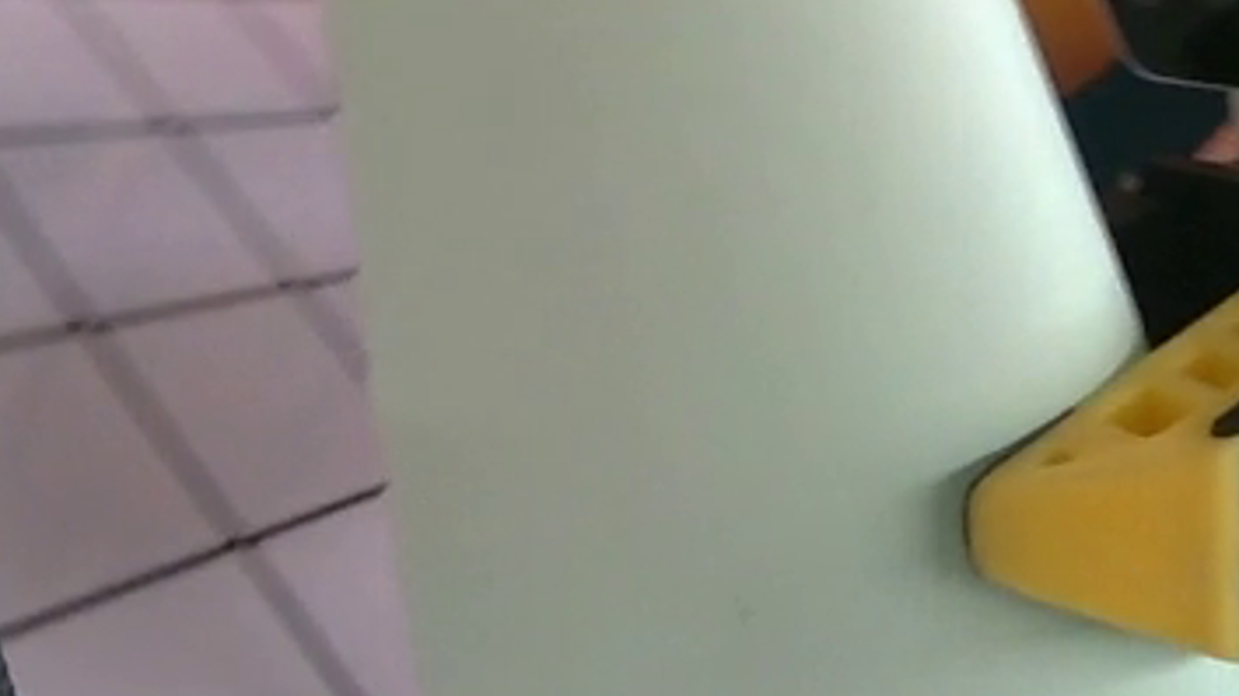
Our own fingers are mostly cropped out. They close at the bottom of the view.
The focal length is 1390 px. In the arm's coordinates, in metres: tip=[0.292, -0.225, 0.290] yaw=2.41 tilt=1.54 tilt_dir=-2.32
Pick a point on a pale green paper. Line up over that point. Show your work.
Pale green paper: pixel (733, 253)
Spot straight below the gripper: below the image
Gap right in the image ~ 0.027 m
Gap up in the image ~ 0.108 m
Image right, in the arm's axes = (cos(yaw), sin(yaw)) = (cos(2.41), sin(2.41)) = (-0.744, 0.668)
Image up, in the arm's axes = (-sin(yaw), cos(yaw)) = (-0.668, -0.744)
Move = gap right * image right + gap up * image up = 0.027 * (-0.744, 0.668) + 0.108 * (-0.668, -0.744) = (-0.092, -0.062) m
Target = tip + move = (0.292, -0.225) + (-0.092, -0.062) = (0.200, -0.287) m
Distance to move = sqrt((-0.092)**2 + (-0.062)**2) = 0.111 m
Already lined up (within 0.02 m)? 0.111 >= 0.02, so no
